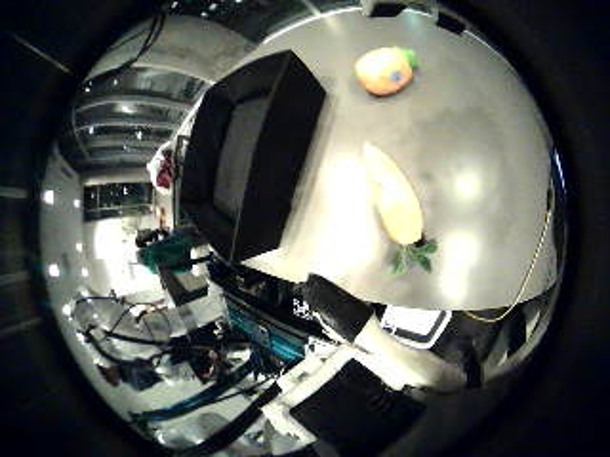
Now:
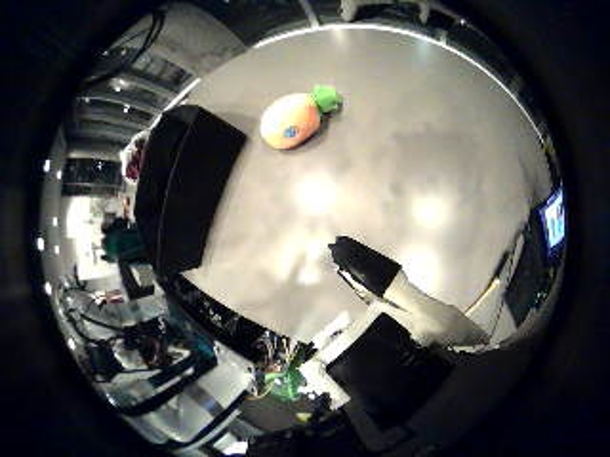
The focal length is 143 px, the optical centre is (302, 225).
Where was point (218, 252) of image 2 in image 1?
[308, 223]
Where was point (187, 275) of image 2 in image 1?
[259, 261]
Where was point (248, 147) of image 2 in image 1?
[333, 103]
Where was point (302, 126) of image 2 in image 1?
[403, 73]
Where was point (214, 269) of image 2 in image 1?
[298, 246]
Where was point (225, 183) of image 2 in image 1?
[310, 142]
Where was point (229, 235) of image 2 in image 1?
[326, 197]
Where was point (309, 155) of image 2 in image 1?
[408, 102]
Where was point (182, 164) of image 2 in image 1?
[275, 105]
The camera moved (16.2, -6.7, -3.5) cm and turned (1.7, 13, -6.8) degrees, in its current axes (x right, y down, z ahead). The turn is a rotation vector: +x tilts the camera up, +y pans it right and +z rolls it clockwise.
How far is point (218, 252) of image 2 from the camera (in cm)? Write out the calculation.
Match in image 1: (308, 223)
Lens distortion: too large to triangulate
Estimated depth: about 33.4 cm
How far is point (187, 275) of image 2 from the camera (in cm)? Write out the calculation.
Match in image 1: (259, 261)
Lens distortion: too large to triangulate
Estimated depth: about 40.2 cm
